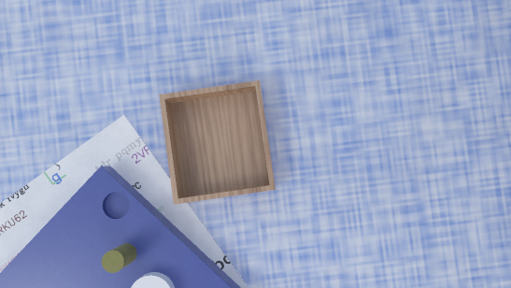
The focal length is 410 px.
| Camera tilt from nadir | 4° |
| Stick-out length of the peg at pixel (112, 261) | 4 centimetres |
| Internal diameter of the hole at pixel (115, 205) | 3 centimetres |
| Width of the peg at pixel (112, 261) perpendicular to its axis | 2 centimetres |
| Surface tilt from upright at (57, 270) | 90° |
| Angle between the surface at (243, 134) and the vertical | 90° |
